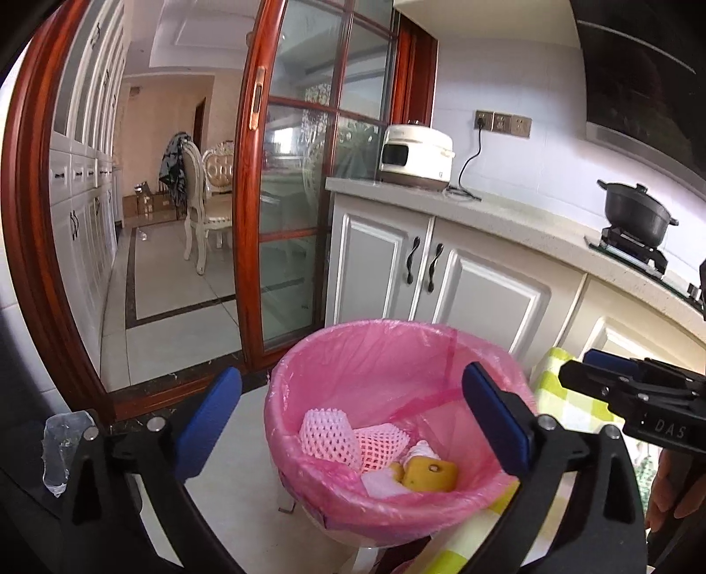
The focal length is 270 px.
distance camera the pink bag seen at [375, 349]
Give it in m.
0.339 m or so.
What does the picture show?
A kitchen with pale cabinets, where black grippers with blue pads surround a pink-lined bin holding a few discarded items, with a dining area visible through a doorway.
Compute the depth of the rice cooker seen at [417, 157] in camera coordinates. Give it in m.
I'd estimate 0.814 m.
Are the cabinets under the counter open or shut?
Shut.
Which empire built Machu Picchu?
The Inca Empire built Machu Picchu.
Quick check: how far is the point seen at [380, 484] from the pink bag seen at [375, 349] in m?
It comes to 0.168 m.
